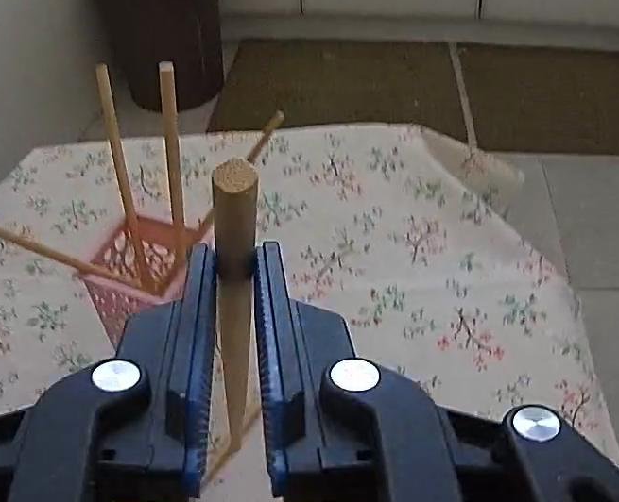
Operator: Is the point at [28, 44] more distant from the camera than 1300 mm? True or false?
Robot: false
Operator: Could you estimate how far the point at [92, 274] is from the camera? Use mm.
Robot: 382 mm
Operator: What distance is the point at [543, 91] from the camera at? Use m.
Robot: 1.129 m
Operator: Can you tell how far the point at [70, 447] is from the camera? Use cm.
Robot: 6.7 cm
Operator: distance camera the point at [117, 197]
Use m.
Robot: 0.576 m
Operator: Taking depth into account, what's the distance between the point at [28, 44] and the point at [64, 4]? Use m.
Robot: 0.146 m
